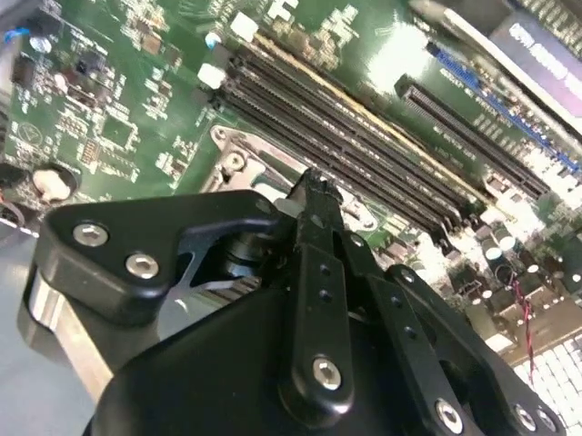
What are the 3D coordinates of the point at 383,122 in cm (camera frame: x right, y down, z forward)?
(4.3, -4.3, 16.5)

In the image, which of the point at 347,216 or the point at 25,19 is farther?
the point at 347,216

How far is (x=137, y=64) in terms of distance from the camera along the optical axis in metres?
0.163

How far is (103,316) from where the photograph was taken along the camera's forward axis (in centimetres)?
6.8

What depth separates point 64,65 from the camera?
0.166 m

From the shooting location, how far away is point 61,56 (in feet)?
0.536

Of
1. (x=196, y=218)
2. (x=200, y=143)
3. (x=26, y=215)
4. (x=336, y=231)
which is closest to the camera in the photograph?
(x=196, y=218)

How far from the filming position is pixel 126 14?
5.95 inches

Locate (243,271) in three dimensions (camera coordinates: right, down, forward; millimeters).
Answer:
(-14, 16, 107)

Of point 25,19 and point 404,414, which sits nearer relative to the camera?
point 404,414

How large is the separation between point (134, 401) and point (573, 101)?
118 millimetres

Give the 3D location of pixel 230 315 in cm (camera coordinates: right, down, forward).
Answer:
(-1.2, 2.0, 7.4)

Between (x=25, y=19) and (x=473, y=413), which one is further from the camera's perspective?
(x=25, y=19)

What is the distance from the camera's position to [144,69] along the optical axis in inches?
6.45

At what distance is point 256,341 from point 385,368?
29 millimetres

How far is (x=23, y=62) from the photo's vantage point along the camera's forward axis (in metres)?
0.165

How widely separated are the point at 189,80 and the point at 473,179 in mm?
147

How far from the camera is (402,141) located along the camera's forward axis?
6.75 inches

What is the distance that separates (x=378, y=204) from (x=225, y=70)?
10.4 cm

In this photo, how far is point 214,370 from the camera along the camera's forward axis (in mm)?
61

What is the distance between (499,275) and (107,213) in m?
0.204

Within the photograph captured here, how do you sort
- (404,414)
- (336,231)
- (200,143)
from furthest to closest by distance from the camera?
(200,143) → (336,231) → (404,414)

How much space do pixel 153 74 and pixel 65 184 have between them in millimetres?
83
